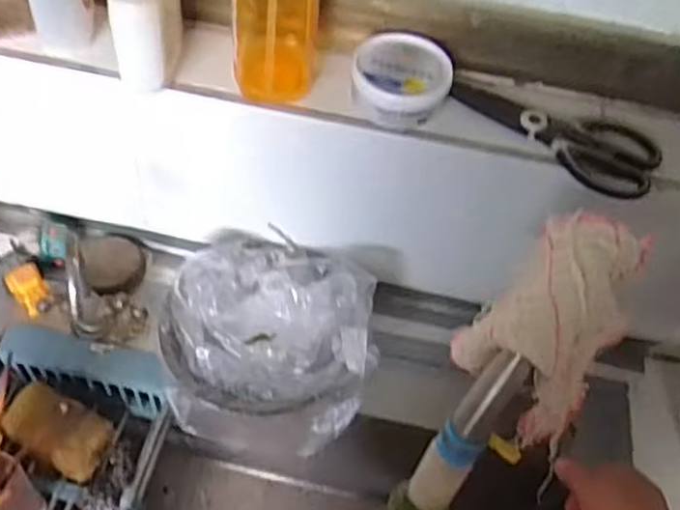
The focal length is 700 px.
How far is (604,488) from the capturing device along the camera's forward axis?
1.956 feet

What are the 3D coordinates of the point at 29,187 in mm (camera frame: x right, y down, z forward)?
(-361, -78, 806)

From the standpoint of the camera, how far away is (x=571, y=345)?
414mm

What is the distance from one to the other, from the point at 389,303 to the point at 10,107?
470mm

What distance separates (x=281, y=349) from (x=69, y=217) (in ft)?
1.158

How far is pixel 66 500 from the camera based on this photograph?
72.8 cm

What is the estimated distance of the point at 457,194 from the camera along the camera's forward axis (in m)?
0.726

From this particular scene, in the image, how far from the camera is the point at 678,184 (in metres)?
0.650

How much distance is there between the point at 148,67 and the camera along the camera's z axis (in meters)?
0.606

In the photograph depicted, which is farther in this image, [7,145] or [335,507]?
[335,507]

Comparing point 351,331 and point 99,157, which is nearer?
point 351,331

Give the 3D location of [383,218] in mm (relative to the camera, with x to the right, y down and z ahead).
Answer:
(48, -40, 775)

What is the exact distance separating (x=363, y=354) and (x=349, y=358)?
0.015 meters

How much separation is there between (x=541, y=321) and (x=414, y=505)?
0.551 ft

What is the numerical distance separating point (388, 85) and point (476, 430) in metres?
0.333

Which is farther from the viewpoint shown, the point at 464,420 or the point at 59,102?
the point at 59,102

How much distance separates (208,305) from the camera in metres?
0.700

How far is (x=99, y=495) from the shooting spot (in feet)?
2.378

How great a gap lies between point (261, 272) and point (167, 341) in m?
0.123

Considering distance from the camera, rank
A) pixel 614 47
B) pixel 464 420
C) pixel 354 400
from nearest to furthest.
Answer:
pixel 464 420 → pixel 614 47 → pixel 354 400

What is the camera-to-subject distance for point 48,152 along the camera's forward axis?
0.778 metres

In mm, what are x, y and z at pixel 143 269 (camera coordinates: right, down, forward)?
(-230, 17, 813)

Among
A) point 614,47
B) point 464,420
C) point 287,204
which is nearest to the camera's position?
point 464,420
